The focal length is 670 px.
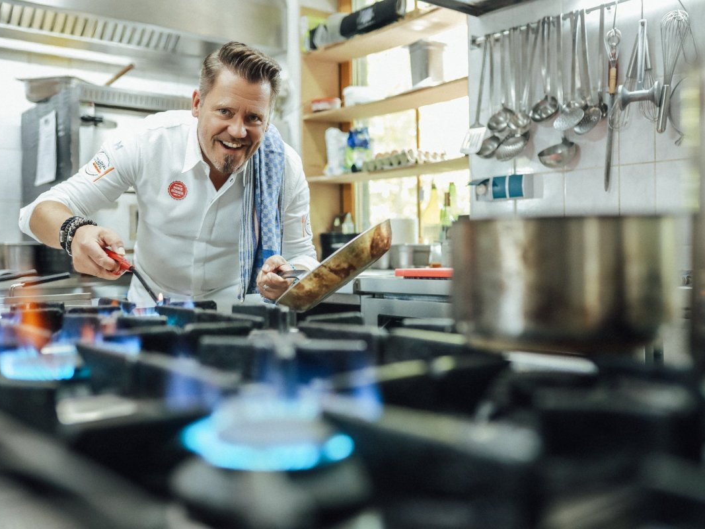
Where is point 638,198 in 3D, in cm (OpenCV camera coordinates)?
(97, -22, 227)

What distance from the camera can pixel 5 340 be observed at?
61cm

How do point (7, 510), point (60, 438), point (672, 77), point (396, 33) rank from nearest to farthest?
point (7, 510) < point (60, 438) < point (672, 77) < point (396, 33)

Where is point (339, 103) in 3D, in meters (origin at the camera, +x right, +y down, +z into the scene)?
(-0.06, -0.82, 3.40)

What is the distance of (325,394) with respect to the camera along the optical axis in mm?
396

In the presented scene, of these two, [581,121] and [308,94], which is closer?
[581,121]

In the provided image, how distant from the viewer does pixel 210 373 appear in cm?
43

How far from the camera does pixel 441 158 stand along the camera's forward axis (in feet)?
9.63

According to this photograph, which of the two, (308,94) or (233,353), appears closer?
(233,353)

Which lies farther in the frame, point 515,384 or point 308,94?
point 308,94

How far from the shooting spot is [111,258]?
1367mm

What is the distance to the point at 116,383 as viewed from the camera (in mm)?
473

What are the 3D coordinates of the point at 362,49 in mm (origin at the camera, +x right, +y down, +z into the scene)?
(50, -1083, 3382)

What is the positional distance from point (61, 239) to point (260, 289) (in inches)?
17.9

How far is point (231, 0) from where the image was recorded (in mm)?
3272

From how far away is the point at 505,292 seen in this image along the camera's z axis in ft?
1.53

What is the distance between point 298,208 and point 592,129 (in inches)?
42.9

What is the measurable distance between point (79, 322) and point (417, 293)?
5.26 ft

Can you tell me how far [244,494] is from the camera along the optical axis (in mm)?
289

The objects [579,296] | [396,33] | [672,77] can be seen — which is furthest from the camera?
[396,33]

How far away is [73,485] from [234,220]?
1.64 m

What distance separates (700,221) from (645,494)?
0.24 metres

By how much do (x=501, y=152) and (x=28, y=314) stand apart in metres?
2.14
